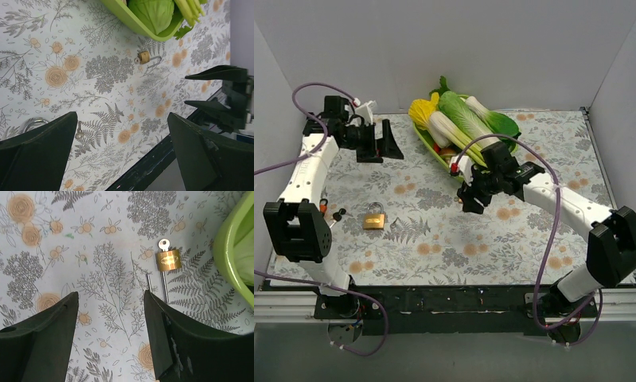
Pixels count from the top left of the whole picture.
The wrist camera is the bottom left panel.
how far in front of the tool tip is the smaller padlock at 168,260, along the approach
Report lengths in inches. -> About 3.5 inches.
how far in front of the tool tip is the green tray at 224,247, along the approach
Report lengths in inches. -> About 2.1 inches.
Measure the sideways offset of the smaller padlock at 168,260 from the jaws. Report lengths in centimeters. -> Maybe 7.6 centimeters right.
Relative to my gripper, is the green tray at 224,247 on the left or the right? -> Right, I think.
